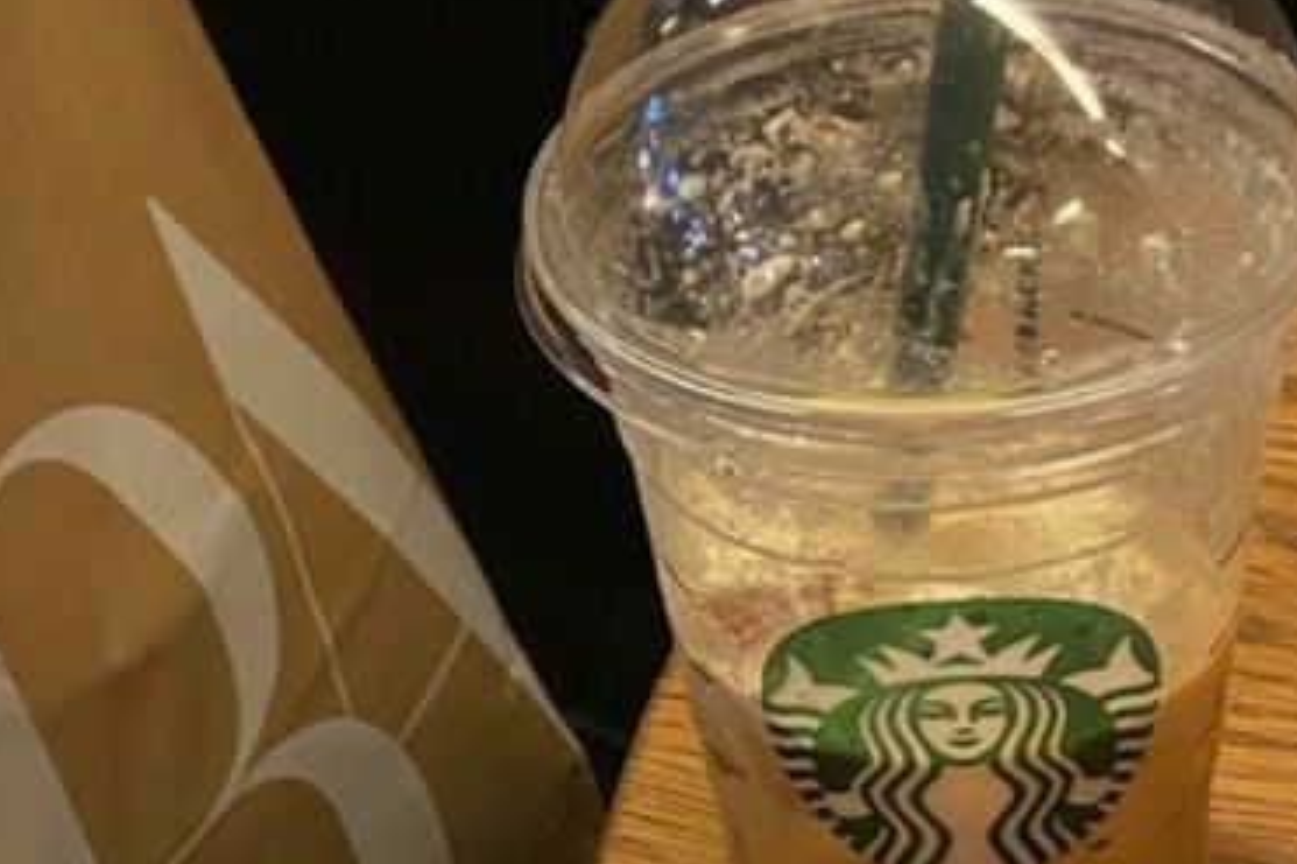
Report the depth value at the spot at pixel column 970, row 550. Report lengths in centimeters. Format: JSON
Answer:
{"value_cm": 56.2}
Let me know the depth of the domed plastic lid at pixel column 823, row 208. Report lengths in centimeters. Format: JSON
Answer:
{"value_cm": 59.6}
Distance of the green starbucks logo at pixel column 963, row 729 from the lens (centimeters)? Format: JSON
Answer:
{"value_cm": 56.9}
What's the camera's distance to the iced coffee drink at pixel column 956, row 515 (centimeters)? Format: JSON
Answer:
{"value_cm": 56.1}
I'd like the distance from the camera to the spot at pixel column 875, row 792. Report lengths in centimeters. Format: JSON
Answer:
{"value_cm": 57.6}
Determine whether the spot at pixel column 837, row 138 is located at a distance greater than 30 cm from the camera. Format: JSON
Answer:
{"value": true}
Depth reading at the spot at pixel column 770, row 211 (centimeters)? Format: JSON
Answer:
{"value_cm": 59.7}
Not the pixel distance, the real one: how far is the iced coffee drink at pixel column 956, row 515 from the domed plastic lid at pixel column 823, row 208 (centimeters)? Format: JSON
Answer:
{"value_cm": 5.6}
